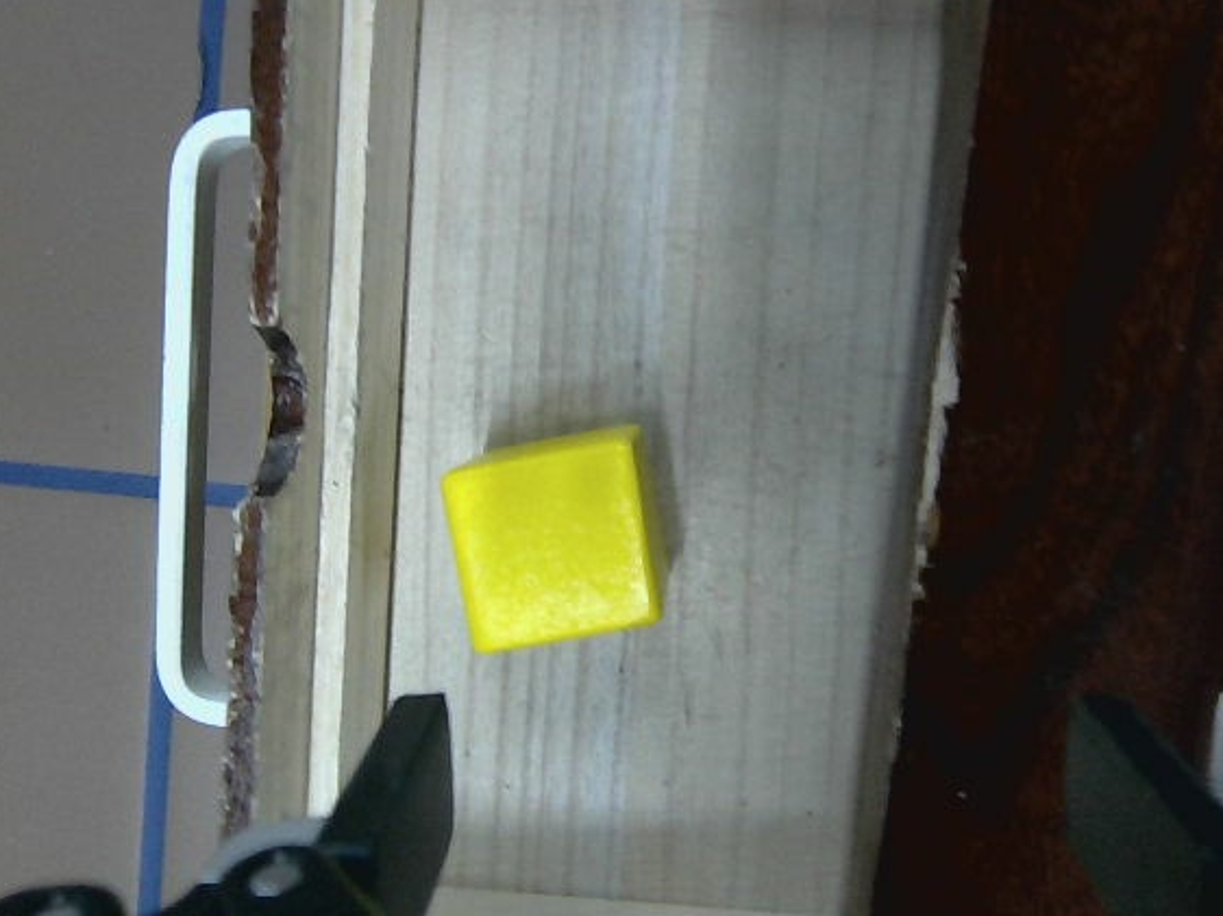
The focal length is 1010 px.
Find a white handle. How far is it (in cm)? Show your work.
Location: (216, 138)
Opposite edges: (187, 713), (211, 115)
Size in the image = √((211 - 187)² + (713 - 115)²) = 598 px
Real size ≈ 15.8 cm
Distance = focal length · real size / size in the image = 1010 · 15.8 / 598 = 26.7 cm
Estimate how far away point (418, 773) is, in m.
0.130
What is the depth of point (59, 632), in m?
0.416
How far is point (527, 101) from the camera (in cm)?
29.3
